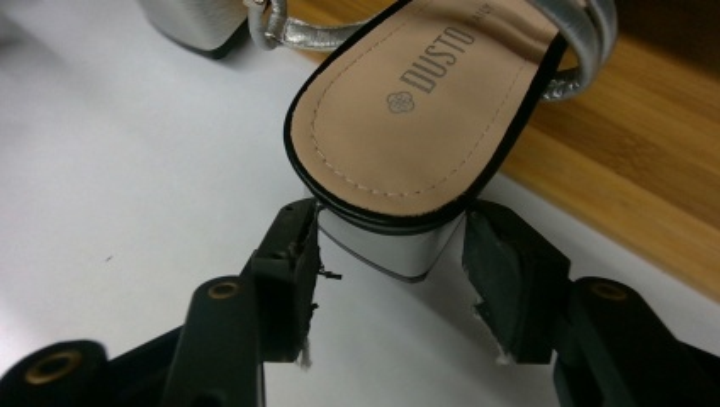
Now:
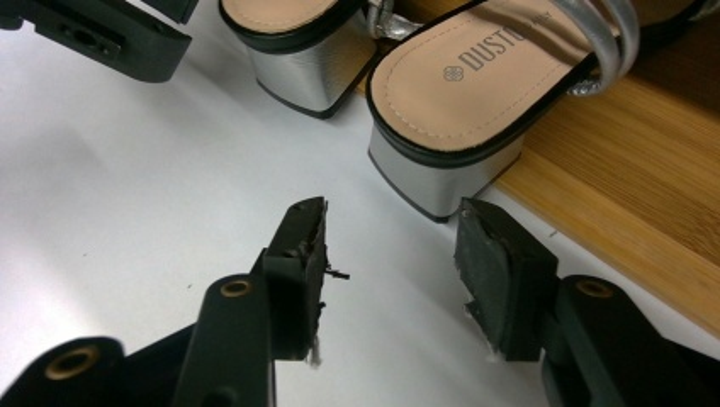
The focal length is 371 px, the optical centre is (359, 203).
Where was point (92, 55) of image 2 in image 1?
moved
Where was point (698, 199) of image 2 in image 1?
[619, 123]
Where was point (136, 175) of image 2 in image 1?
[41, 146]
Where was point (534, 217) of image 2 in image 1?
hidden
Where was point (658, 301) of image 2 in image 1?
[585, 226]
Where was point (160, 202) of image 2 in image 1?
[70, 173]
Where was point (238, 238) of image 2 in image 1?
[159, 203]
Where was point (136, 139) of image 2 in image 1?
[39, 107]
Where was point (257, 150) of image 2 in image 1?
[174, 108]
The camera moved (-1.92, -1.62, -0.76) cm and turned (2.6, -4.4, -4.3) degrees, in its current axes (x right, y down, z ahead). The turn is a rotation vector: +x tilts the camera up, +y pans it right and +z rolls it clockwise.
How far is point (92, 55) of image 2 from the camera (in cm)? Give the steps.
Same point in image 1: it moved, so can't triangulate
Estimated depth ~ 12.3 cm
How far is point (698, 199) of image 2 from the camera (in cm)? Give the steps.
Same point in image 1: (619, 123)
Lens distortion: small
Without the rotation = (619, 123) rotated by (-2.6, 4.4, 4.3) degrees = (667, 158)
Disparity in y = 158 - 199 = -41 px
Pixels from centre = 158 - 203 = -45 px
Depth = (focal length * move down - pixels from centre * move ahead) / disparity = (371 * (-1.62) - (-45) * (-0.76)) / (-41) = (-601.02 - 34.2) / (-41) = -635.22 / (-41) = 15.5 cm
